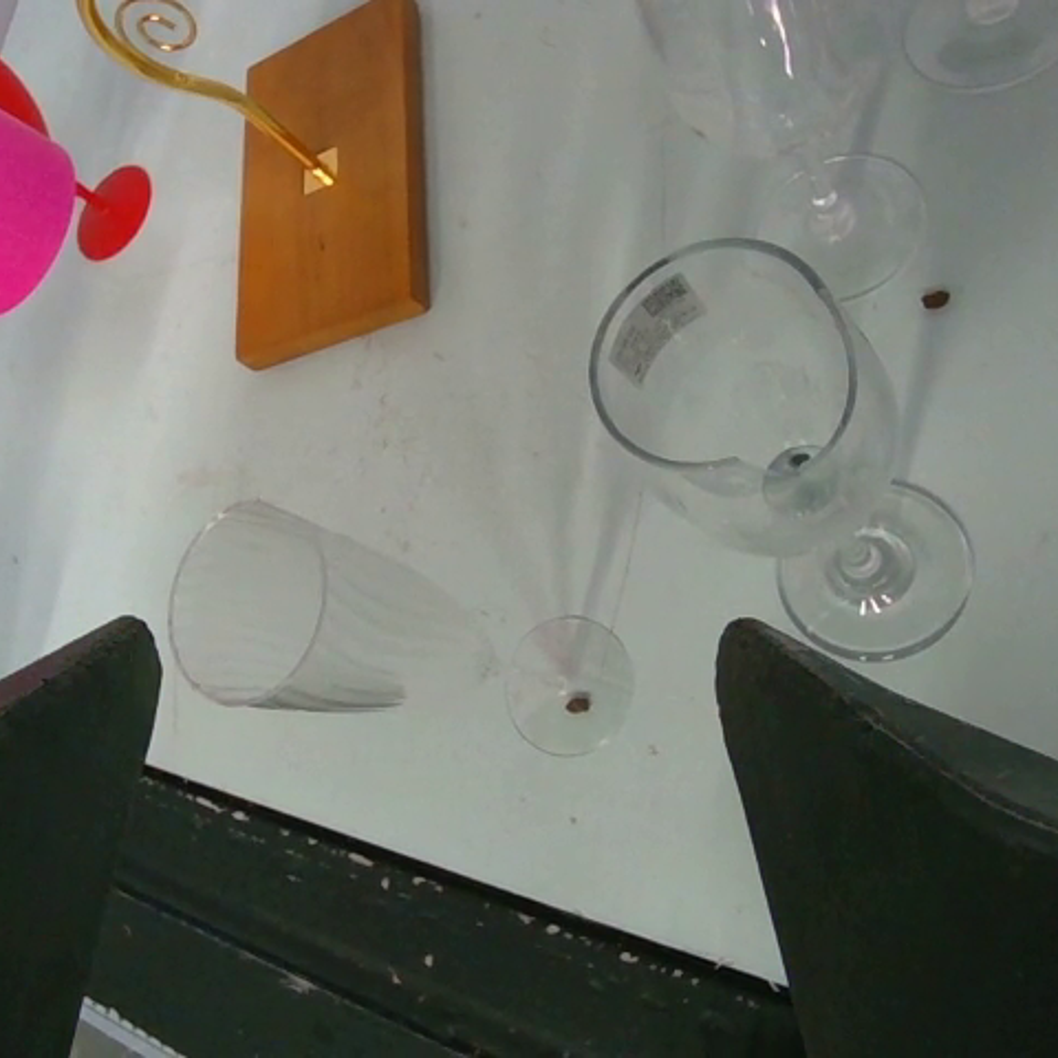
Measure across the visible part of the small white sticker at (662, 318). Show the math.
Real span ≈ 2.2 cm
Endpoints: (618, 369), (689, 288)
Apparent span = √((689 - 618)² + (369 - 288)²) = 108 px
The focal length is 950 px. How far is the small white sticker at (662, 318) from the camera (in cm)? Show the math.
Depth = focal length × real span / apparent span = 950 × 2.2 / 108 = 19.4 cm
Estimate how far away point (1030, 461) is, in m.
0.340
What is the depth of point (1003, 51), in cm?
38.2
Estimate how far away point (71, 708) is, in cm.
11.5
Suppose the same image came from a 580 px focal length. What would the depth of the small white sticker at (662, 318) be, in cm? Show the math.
Depth = focal length × real span / apparent span = 580 × 2.2 / 108 = 11.8 cm
